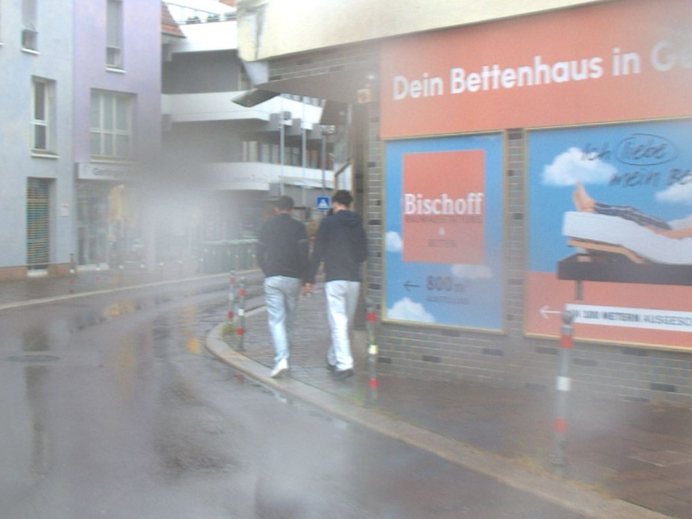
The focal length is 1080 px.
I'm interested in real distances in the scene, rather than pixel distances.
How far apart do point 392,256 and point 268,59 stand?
113 inches

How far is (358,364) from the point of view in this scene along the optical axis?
430 inches

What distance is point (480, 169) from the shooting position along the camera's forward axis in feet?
34.3

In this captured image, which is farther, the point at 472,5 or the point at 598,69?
the point at 472,5

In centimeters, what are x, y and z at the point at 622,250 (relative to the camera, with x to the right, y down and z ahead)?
(238, -8, 941)

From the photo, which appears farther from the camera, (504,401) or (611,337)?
(504,401)

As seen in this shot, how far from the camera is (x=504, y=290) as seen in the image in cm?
1033

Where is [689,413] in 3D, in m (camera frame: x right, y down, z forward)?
(2.79, 1.18, 8.92)

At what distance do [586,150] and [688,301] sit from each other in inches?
61.1

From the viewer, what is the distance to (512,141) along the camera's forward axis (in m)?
10.2

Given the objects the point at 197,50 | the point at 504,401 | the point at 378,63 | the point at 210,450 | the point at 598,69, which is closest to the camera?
the point at 210,450

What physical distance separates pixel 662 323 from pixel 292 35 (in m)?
5.25

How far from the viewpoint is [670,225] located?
910 cm

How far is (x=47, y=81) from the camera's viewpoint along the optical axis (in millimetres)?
32138

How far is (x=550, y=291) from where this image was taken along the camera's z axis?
9.94 metres

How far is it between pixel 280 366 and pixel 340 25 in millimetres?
3523

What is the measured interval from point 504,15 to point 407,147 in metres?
1.68

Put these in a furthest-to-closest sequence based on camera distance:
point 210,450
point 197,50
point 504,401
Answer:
point 197,50 → point 504,401 → point 210,450

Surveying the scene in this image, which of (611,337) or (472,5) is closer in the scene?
(611,337)

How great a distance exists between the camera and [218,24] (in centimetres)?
5594

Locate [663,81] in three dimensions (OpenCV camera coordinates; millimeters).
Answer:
(2639, -1413, 9051)

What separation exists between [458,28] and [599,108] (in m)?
1.79

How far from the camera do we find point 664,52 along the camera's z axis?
9006mm
